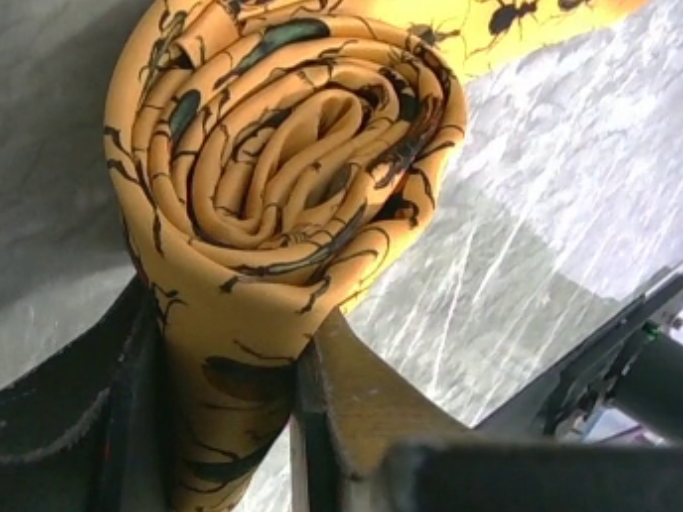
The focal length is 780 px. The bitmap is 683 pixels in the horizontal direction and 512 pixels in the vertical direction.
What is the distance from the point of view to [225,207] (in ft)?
0.415

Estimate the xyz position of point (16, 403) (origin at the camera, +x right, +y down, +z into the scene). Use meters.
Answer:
(-0.034, 0.016, 0.081)

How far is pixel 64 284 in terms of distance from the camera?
15.4 cm

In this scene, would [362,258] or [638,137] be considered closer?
[362,258]

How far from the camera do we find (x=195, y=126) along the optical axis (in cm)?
12.8

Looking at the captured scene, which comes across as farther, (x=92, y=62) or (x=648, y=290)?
(x=648, y=290)

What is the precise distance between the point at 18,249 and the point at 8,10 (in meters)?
0.046

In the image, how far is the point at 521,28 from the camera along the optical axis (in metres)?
0.214

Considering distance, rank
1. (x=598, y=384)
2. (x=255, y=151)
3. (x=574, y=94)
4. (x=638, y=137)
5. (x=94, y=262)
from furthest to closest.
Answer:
(x=598, y=384)
(x=638, y=137)
(x=574, y=94)
(x=94, y=262)
(x=255, y=151)

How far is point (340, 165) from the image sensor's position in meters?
0.132

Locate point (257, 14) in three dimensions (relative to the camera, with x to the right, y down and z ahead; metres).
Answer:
(-0.016, -0.046, 0.145)

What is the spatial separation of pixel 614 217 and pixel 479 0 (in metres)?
0.253

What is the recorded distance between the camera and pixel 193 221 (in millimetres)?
123

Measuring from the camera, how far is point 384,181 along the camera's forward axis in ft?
0.414

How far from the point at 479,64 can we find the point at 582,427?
428 mm

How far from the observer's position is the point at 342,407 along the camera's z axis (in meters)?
0.084

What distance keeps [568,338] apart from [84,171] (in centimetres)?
38.1

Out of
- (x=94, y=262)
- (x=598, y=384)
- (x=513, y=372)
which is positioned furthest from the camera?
(x=598, y=384)

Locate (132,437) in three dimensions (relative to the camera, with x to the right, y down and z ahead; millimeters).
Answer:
(-25, 21, 91)

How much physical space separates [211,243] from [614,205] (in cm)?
32.9

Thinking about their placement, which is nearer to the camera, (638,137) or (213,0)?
(213,0)

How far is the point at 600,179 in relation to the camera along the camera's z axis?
37.1cm

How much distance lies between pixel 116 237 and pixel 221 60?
46mm
